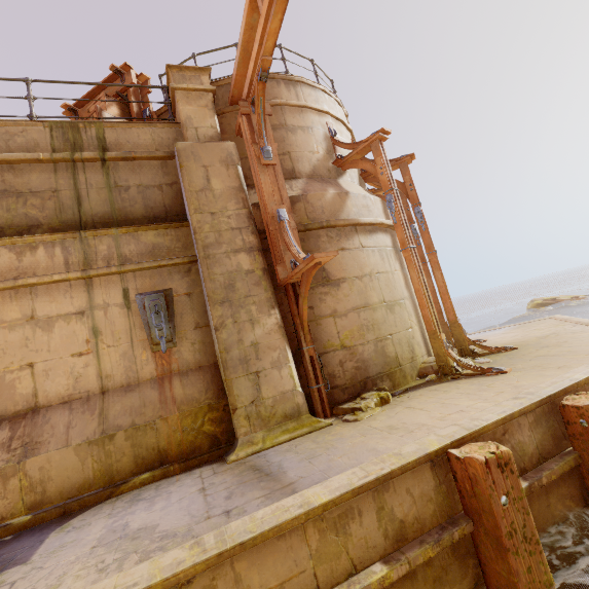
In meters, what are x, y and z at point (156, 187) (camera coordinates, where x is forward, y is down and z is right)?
(5.97, -1.95, -2.49)

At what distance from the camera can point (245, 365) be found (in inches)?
200

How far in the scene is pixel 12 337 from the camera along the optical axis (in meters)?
4.74

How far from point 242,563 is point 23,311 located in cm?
452

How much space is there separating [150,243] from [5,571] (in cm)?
414

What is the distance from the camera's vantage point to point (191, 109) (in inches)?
246

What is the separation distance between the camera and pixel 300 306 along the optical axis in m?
5.45

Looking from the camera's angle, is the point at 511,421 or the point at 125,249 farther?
the point at 125,249

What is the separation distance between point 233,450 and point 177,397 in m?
1.15

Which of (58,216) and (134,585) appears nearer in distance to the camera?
(134,585)

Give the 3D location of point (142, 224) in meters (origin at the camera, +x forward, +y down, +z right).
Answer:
(5.77, -1.23, -2.64)

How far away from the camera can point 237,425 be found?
15.7 ft

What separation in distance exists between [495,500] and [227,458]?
10.3 feet

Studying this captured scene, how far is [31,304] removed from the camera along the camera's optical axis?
4879 mm

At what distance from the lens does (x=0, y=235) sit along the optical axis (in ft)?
16.7

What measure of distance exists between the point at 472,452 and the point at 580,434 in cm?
162

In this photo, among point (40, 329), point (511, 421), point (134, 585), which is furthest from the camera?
point (40, 329)

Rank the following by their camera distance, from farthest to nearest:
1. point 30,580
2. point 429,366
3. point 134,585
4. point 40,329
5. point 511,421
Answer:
point 429,366 > point 40,329 > point 511,421 > point 30,580 > point 134,585

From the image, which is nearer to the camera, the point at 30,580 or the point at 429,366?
the point at 30,580

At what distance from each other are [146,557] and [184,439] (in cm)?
209

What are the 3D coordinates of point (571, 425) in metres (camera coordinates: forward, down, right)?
(3.75, 1.49, 3.17)

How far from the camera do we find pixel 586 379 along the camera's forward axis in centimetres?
414

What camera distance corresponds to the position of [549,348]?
243 inches
